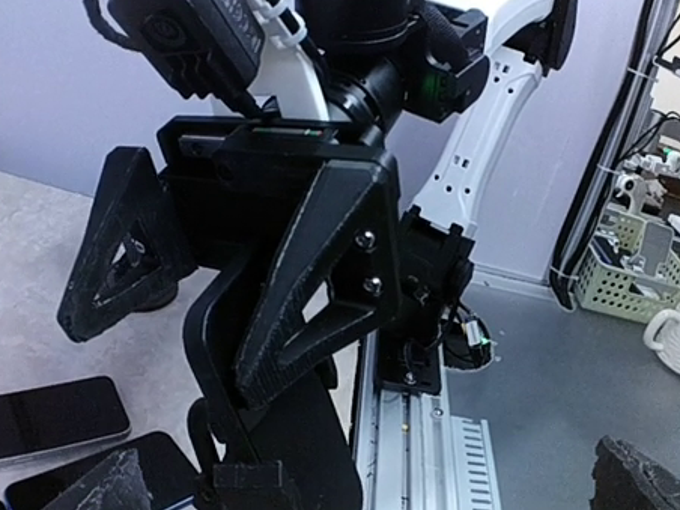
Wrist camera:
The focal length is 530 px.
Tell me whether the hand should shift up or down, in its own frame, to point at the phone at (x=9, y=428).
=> Go down.
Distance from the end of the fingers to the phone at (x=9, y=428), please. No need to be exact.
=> I estimate 39 cm.
